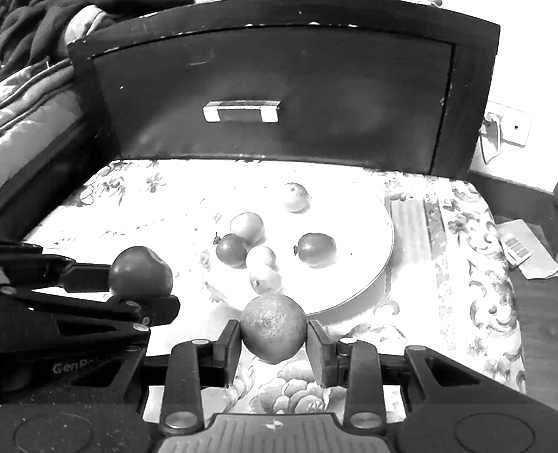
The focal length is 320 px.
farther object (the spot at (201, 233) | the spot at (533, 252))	The spot at (533, 252)
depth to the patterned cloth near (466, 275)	251 mm
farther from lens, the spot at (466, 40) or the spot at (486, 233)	The spot at (486, 233)
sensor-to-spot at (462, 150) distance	308 mm
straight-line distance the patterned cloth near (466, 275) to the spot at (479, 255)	34 mm
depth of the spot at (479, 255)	265 mm
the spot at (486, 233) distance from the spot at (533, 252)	540 mm
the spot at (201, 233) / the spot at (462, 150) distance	298 mm
